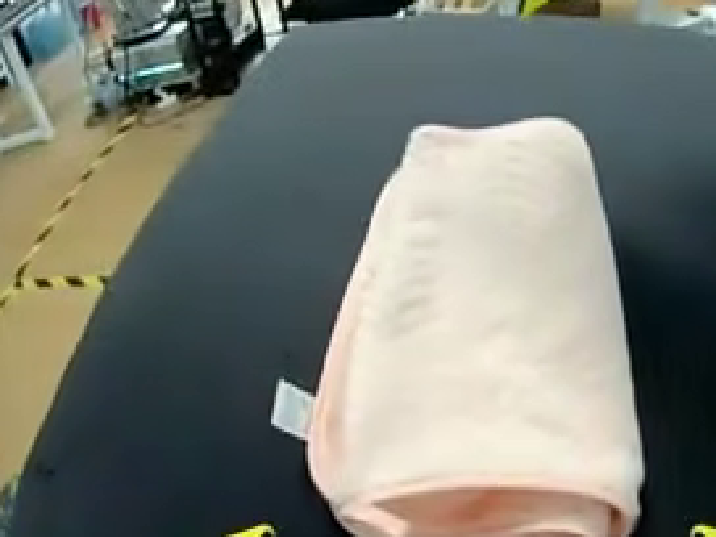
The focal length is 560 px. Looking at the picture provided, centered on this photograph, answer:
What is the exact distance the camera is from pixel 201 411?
0.376m

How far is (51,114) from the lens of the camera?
9.274 ft

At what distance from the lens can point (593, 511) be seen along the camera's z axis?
0.231 meters

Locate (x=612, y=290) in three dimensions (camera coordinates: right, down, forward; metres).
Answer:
(0.168, 0.013, 0.343)

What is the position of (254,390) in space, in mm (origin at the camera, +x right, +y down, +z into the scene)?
(-74, 83, 380)

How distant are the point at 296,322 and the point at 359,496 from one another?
0.587ft

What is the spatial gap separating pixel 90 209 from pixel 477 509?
2.109 metres

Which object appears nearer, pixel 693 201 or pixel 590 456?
pixel 590 456

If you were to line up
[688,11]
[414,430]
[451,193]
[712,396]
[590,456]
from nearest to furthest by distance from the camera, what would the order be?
[590,456], [414,430], [712,396], [451,193], [688,11]

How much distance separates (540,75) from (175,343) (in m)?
0.500

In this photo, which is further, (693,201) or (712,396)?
(693,201)

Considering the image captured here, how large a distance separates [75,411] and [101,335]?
75 millimetres

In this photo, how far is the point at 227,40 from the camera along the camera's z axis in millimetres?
2405

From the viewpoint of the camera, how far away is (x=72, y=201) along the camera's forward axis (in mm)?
2083

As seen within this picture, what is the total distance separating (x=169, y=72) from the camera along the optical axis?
2359 millimetres

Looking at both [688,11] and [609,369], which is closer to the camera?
[609,369]

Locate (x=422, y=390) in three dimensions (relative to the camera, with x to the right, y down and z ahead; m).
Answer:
(0.034, 0.067, 0.298)

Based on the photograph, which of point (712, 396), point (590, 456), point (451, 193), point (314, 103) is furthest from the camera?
point (314, 103)

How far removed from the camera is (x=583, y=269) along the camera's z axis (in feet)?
1.146

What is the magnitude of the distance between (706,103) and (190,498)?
651mm

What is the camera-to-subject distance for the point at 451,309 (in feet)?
1.115

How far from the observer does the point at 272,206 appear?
0.519m

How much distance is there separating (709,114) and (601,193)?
219 mm
